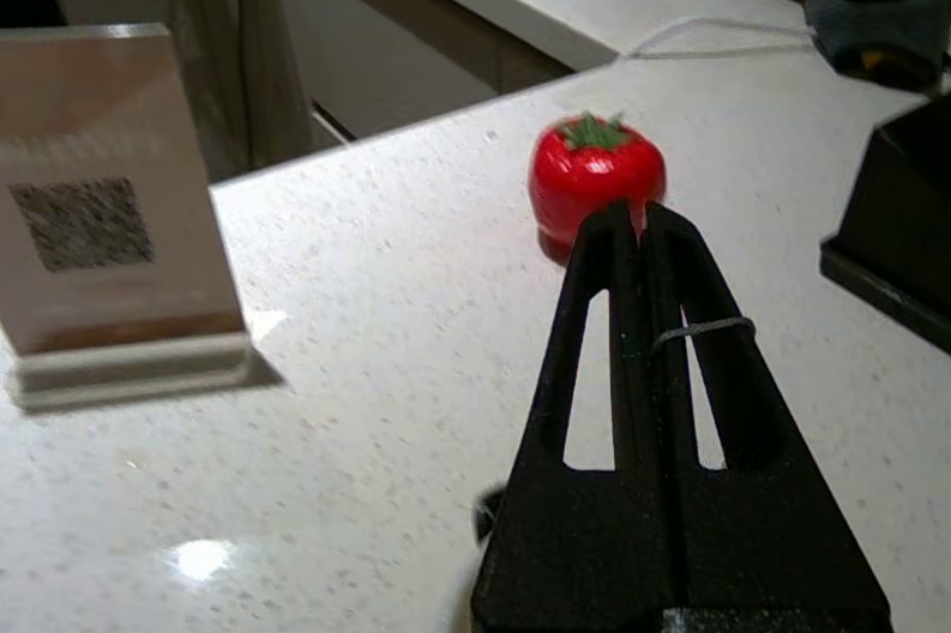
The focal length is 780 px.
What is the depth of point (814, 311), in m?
0.418
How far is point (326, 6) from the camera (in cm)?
115.5
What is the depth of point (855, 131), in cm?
57.1
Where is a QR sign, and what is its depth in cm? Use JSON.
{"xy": [80, 215], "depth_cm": 31.4}
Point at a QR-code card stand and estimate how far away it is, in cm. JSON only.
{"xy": [37, 122], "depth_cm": 28.7}
